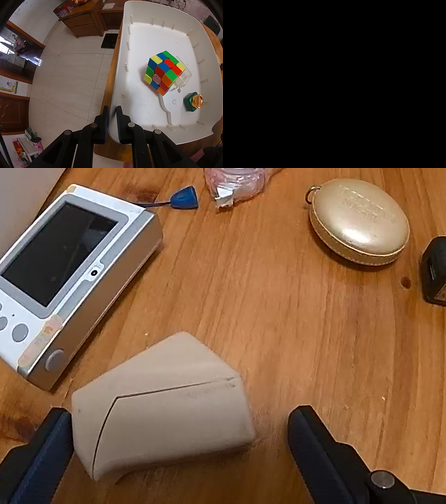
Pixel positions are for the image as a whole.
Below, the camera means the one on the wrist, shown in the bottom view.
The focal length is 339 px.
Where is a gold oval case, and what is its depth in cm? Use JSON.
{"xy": [359, 230], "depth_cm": 14.3}
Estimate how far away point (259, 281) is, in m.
0.155
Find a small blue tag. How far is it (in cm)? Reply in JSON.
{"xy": [186, 197], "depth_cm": 17.5}
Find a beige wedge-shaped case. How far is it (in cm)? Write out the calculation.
Pixel: (162, 406)
Edges: (72, 422), (243, 382)
Apparent size = sqrt((243 - 72)^2 + (422 - 382)^2) = 176 px
Real size ≈ 6.0 cm
Depth = focal length * real size / apparent size = 339 * 6.0 / 176 = 11.6 cm
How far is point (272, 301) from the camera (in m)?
0.149
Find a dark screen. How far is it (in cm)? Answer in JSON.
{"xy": [63, 274], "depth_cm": 13.7}
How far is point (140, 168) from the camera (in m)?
0.200
